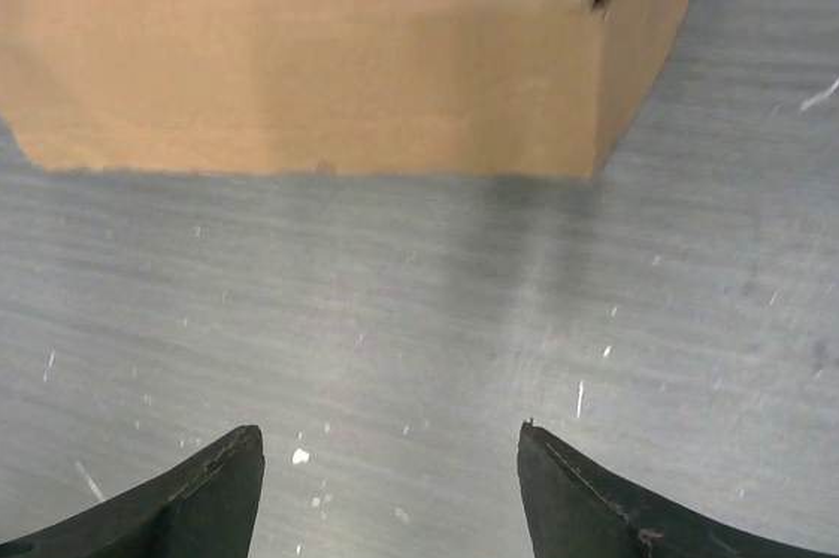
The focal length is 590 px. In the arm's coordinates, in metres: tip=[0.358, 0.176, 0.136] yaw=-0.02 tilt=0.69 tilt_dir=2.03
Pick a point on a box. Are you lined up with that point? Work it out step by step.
Box: pixel (157, 85)
Spot straight below the gripper: (490, 334)
Offset right in the picture ≈ -0.115 m
Offset up in the picture ≈ 0.100 m
Picture right, in the arm's axes = (cos(yaw), sin(yaw)) = (cos(-0.02), sin(-0.02)) = (1.000, -0.020)
Picture up, in the arm's axes = (-sin(yaw), cos(yaw)) = (0.020, 1.000)
Move = offset right × picture right + offset up × picture up = -0.115 × (1.000, -0.020) + 0.100 × (0.020, 1.000) = (-0.113, 0.102) m
New position = tip + move = (0.358, 0.176) + (-0.113, 0.102) = (0.245, 0.278) m
Length of the move = √((-0.113)² + 0.102²) = 0.152 m
Lined up (within 0.02 m)? 0.152 ≥ 0.02, so no
